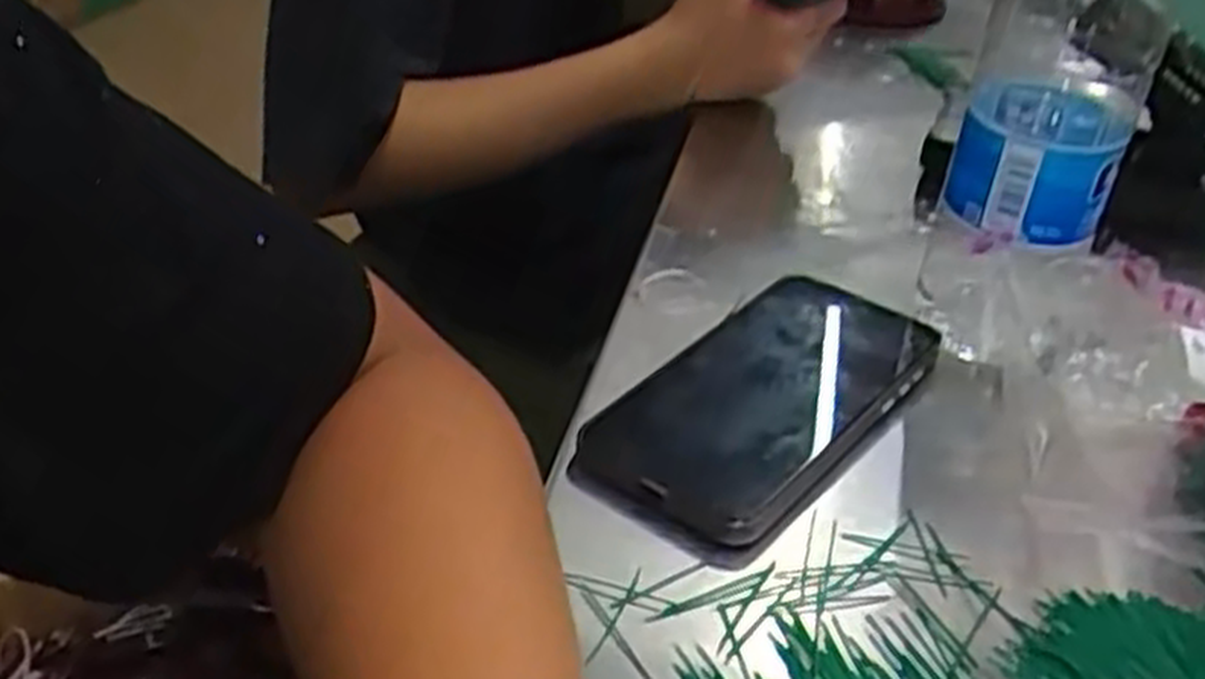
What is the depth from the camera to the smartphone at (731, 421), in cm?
45.3
